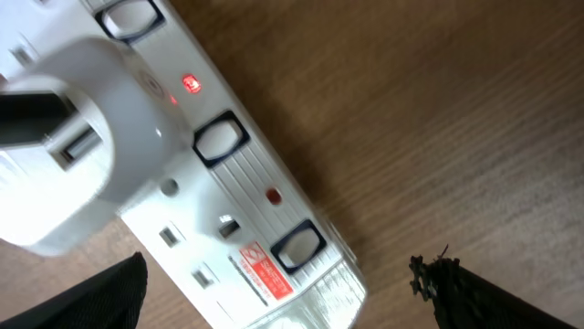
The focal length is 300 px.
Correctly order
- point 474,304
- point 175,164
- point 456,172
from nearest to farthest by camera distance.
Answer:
point 474,304, point 175,164, point 456,172

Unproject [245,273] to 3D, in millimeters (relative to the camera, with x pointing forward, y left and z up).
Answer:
(122, 18, -45)

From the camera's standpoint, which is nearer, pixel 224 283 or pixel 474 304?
pixel 474 304

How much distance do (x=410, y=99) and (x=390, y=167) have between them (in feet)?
0.104

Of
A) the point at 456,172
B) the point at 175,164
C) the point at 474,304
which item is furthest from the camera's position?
the point at 456,172

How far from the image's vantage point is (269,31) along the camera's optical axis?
127mm

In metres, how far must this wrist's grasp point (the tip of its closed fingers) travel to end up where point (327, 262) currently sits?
0.035

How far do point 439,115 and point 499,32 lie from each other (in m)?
0.041

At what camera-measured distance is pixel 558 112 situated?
12.8 centimetres

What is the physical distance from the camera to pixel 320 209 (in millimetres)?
141

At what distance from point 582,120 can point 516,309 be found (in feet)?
0.377

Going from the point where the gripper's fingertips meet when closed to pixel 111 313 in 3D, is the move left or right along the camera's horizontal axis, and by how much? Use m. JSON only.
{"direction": "left", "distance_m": 0.047}

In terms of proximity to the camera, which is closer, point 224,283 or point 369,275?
point 224,283

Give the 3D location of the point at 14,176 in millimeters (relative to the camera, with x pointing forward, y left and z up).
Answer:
(85, 80, -4)

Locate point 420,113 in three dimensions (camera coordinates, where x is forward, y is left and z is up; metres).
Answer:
(0.131, -0.058, 0.022)

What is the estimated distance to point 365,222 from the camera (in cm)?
14.2

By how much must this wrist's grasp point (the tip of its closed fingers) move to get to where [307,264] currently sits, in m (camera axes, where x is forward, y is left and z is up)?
(0.028, -0.008, -0.007)

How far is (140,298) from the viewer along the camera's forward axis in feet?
0.299

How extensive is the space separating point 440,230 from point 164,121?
0.129 metres

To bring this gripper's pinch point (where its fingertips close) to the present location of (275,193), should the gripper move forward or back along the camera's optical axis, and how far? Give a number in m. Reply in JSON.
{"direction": "forward", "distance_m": 0.025}

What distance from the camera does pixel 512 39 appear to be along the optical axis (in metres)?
0.123

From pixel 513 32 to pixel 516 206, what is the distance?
77 millimetres

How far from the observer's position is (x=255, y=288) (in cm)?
12.3

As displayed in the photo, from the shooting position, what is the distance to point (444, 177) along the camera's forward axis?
0.136m

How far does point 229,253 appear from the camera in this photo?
120 millimetres

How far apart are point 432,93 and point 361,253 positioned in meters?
0.081
